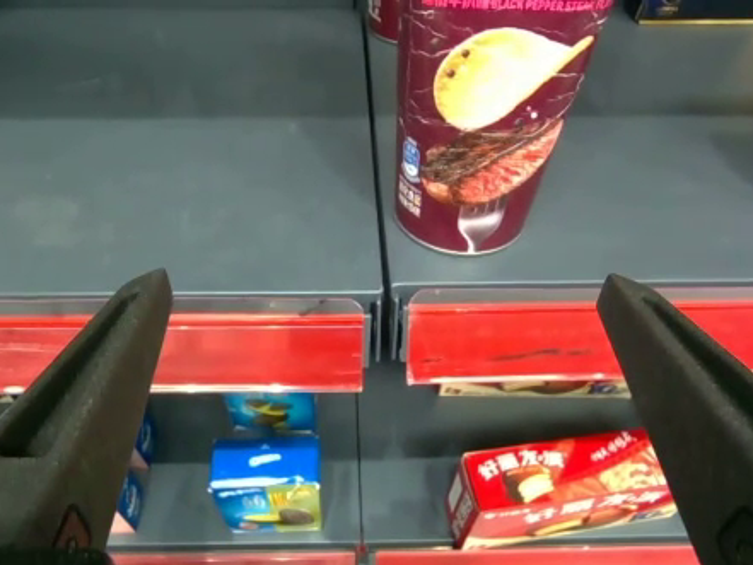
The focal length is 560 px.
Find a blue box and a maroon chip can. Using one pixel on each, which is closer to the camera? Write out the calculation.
Blue box: at (267, 470), depth ≈ 45.9 cm
Maroon chip can: at (494, 53), depth ≈ 18.6 cm
Comparison: 18.6 < 45.9
Closer: maroon chip can
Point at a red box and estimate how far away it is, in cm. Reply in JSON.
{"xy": [559, 487], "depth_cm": 47.5}
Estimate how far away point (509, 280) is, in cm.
24.5
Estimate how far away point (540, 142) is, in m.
0.213
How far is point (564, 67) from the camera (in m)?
0.191
